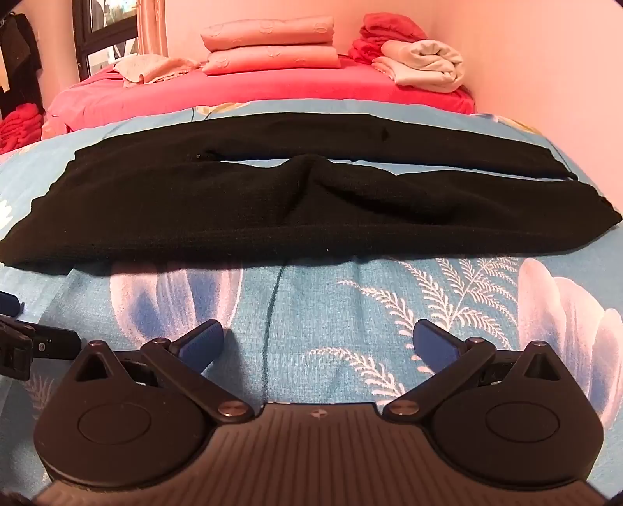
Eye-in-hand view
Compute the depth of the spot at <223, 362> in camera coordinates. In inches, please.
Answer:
5.3
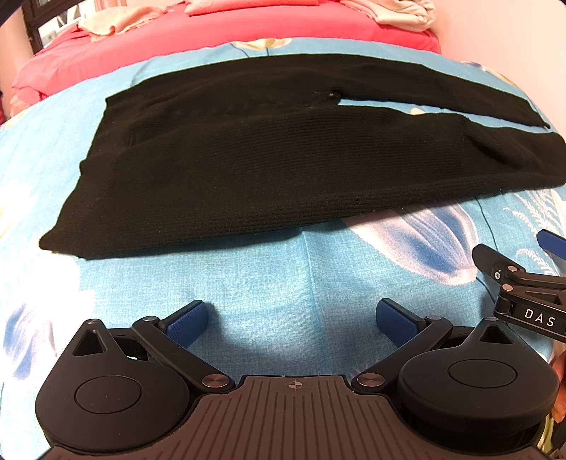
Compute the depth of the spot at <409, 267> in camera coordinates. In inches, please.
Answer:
6.5
